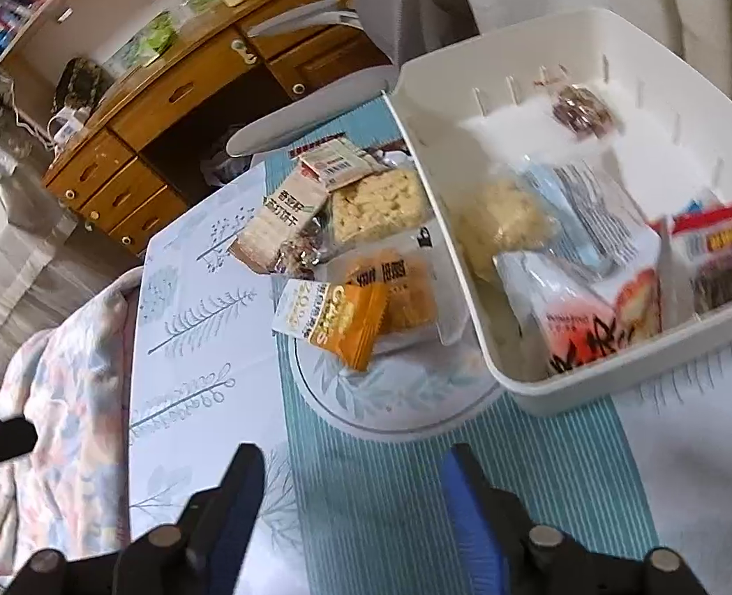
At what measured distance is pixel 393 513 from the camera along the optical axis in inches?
9.81

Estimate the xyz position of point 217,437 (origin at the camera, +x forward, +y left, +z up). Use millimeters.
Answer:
(352, 133, -123)

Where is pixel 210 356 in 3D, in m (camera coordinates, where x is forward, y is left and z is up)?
(0.404, 0.155, -0.057)

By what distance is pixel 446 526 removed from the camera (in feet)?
0.757

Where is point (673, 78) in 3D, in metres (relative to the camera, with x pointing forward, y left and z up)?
(0.244, -0.247, 0.184)

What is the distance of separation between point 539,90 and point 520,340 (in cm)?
28.3

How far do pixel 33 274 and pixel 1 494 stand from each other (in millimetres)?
852

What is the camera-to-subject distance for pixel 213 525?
78 millimetres

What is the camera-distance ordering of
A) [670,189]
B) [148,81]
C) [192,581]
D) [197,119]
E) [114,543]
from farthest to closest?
1. [197,119]
2. [148,81]
3. [114,543]
4. [670,189]
5. [192,581]

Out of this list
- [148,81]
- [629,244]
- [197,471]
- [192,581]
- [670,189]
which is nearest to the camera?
[192,581]

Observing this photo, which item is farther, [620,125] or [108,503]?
[108,503]

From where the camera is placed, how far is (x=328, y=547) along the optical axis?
0.254 m

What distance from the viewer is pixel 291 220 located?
1.316 feet

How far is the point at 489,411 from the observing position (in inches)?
10.10

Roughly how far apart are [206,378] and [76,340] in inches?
22.77

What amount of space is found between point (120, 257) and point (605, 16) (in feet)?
5.404

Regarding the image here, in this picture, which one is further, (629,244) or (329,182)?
(329,182)

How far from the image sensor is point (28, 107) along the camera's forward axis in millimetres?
1076

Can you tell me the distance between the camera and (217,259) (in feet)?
1.531

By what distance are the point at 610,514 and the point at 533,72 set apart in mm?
381

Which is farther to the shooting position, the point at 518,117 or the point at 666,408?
the point at 518,117

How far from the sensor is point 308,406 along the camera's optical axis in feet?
1.045

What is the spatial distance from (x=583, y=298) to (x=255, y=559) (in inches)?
11.31
